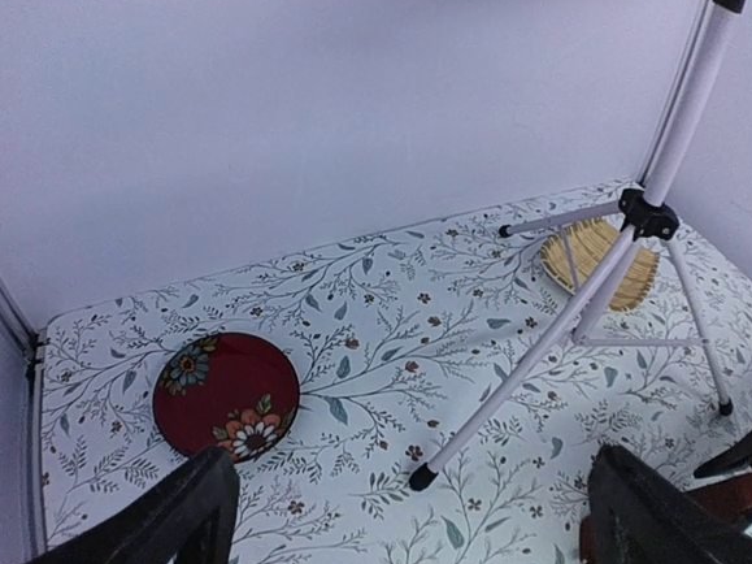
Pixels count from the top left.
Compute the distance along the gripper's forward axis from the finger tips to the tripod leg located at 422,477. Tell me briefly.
Roughly 18.3 cm.
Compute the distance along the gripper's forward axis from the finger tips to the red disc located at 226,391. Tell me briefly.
Roughly 25.6 cm.
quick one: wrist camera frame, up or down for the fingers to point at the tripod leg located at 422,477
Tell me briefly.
Down.
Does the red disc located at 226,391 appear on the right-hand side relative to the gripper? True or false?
False.
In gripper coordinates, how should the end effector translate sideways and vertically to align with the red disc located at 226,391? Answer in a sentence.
It's 19.7 cm to the left and 22.9 cm down.
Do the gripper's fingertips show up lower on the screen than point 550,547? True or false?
False.
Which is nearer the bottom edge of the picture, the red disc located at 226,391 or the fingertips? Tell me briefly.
The fingertips are nearer the bottom of the picture than the red disc located at 226,391.
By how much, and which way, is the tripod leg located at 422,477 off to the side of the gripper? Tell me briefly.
About 0.9 cm to the right.
